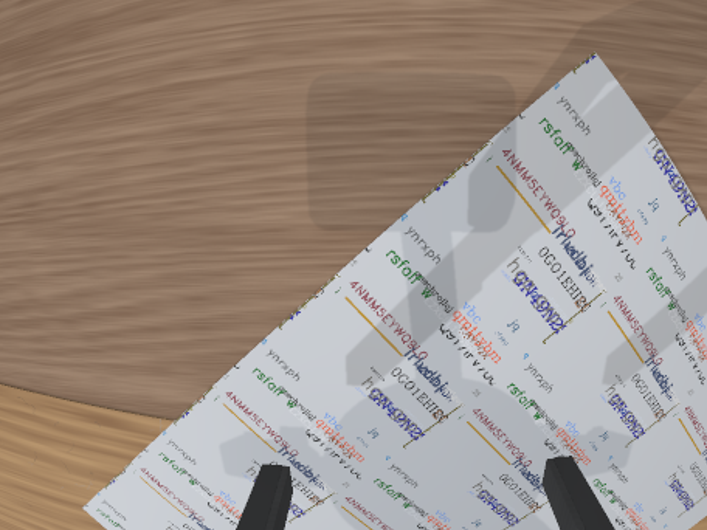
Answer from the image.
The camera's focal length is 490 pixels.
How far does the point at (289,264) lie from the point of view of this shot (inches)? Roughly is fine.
Roughly 6 inches.
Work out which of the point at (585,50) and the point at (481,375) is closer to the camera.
The point at (585,50).
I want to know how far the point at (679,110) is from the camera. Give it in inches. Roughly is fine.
Roughly 5 inches.
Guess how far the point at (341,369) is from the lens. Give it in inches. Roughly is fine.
Roughly 7 inches.
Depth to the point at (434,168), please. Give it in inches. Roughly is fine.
Roughly 6 inches.
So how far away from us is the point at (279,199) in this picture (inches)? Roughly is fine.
Roughly 6 inches.
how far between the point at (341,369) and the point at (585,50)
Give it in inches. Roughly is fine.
Roughly 5 inches.
